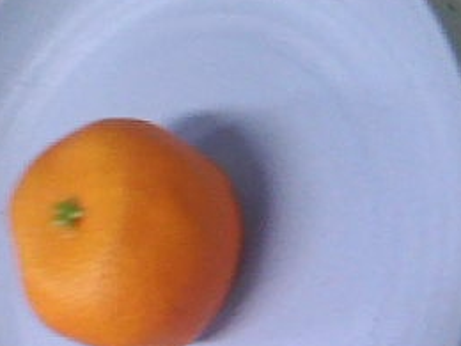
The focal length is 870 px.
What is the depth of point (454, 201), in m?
0.224
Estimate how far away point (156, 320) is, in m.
0.241
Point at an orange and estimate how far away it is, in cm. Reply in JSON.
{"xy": [126, 222], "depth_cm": 23.4}
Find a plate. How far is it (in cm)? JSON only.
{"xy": [242, 18], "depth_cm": 29.3}
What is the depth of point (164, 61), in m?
0.311
